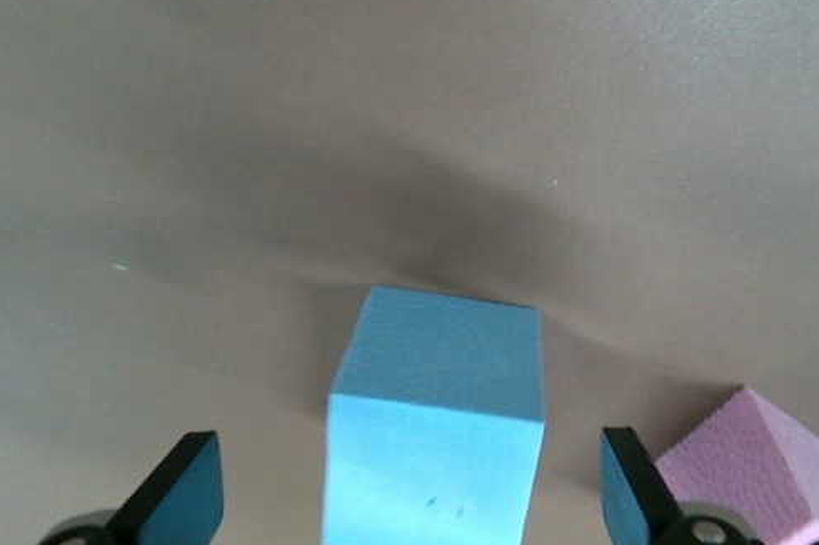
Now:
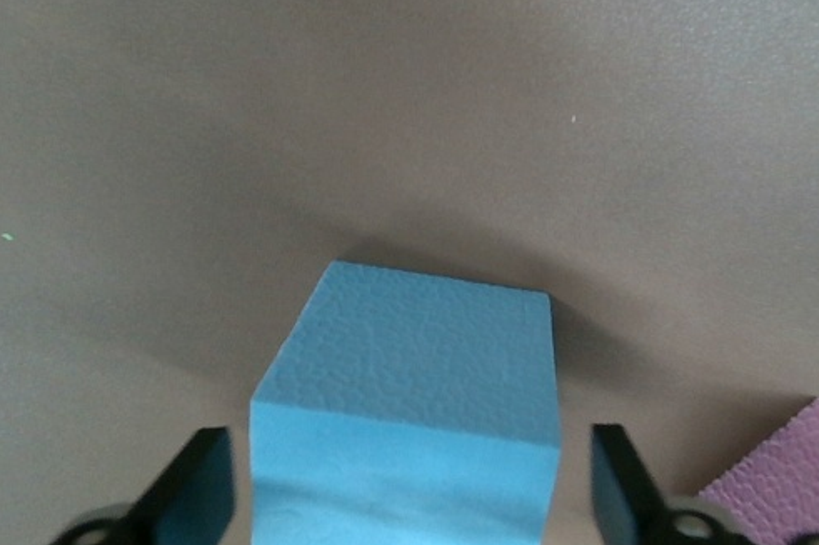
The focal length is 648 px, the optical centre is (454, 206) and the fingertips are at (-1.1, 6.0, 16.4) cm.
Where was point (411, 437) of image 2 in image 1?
[442, 418]
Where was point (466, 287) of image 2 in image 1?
[476, 305]
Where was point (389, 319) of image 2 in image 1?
[420, 331]
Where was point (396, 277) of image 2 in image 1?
[423, 298]
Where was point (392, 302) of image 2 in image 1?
[422, 318]
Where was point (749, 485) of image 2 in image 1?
[693, 453]
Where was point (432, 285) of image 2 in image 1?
[451, 304]
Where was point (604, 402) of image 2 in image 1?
[581, 391]
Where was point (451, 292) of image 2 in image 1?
[465, 309]
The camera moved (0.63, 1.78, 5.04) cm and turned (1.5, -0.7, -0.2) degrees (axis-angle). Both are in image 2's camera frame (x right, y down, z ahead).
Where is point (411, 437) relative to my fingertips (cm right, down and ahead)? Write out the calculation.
Same point in image 1: (442, 418)
Lens distortion: small
Without the rotation = (442, 418) rotated by (-1.5, 0.7, 0.2) degrees = (449, 437)
Disparity in x = 449 − 411 = 38 px
Pixels from centre = 449 − 454 = -5 px
Depth = (focal length × move right − pixels from centre × move ahead) / disparity = (648 × 0.63 − (-5) × 5.04) / 38 = (408.24 − (-25.2)) / 38 = 433.44 / 38 = 11.4 cm
Right of the camera = (x − centre x) × depth / focal length = (411 − 454) × 11.4 / 648 = -0.8 cm
Down from the camera = (y − centre y) × depth / focal length = (437 − 206) × 11.4 / 648 = 4.1 cm
Offset = (right, down, depth) − fingertips = (-0.8, 4.1, 11.4) − (-1.1, 6.0, 16.4) = (0.3, -1.9, -5.0) cm
Between the fingers? no
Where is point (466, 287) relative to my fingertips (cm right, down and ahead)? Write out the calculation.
Same point in image 1: (476, 305)
Lens distortion: small
Without the rotation = (476, 305) rotated by (-1.5, 0.7, 0.2) degrees = (484, 323)
Disparity in y = 323 − 287 = 36 px
Pixels from centre = 323 − 206 = 117 px
Depth = (focal length × move down − pixels from centre × move ahead) / disparity = (648 × 1.78 − 117 × 5.04) / 36 = (1153.44 − 589.68) / 36 = 563.76 / 36 = 15.7 cm
Right of the camera = (x − centre x) × depth / focal length = (466 − 454) × 15.7 / 648 = 0.3 cm
Down from the camera = (y − centre y) × depth / focal length = (287 − 206) × 15.7 / 648 = 2.0 cm
Offset = (right, down, depth) − fingertips = (0.3, 2.0, 15.7) − (-1.1, 6.0, 16.4) = (1.4, -4.0, -0.7) cm
Between the fingers? no
